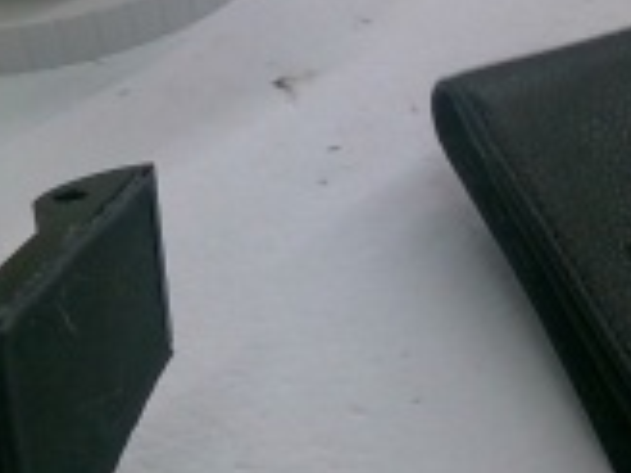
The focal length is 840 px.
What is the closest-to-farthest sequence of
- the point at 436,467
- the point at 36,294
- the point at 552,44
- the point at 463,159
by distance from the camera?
the point at 36,294 → the point at 436,467 → the point at 463,159 → the point at 552,44

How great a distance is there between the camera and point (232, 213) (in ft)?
0.663

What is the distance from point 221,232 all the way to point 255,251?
0.011 meters

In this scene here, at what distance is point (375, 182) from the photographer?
208mm

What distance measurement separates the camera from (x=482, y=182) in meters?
0.181

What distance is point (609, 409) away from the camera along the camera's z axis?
14.6 centimetres

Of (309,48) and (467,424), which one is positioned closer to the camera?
(467,424)

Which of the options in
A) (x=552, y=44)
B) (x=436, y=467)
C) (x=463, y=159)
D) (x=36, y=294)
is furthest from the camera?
(x=552, y=44)

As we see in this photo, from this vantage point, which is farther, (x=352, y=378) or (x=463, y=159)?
(x=463, y=159)

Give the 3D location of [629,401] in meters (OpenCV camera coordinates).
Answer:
(0.056, 0.029, 0.144)

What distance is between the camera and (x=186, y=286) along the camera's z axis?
7.33 inches

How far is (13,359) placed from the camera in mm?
73

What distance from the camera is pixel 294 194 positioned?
20.6cm

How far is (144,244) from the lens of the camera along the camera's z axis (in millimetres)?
102

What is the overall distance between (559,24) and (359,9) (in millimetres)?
64

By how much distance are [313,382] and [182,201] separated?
0.063m

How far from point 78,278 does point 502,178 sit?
0.113 meters

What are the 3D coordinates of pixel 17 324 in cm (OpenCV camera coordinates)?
(-2.5, 0.7, 7.5)

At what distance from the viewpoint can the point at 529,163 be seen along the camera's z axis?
179 mm

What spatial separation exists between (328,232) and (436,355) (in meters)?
0.043

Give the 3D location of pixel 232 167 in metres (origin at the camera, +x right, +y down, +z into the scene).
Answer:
(-0.020, -0.018, 0.214)

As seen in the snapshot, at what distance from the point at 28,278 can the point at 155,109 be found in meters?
0.160

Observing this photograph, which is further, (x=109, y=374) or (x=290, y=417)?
(x=290, y=417)
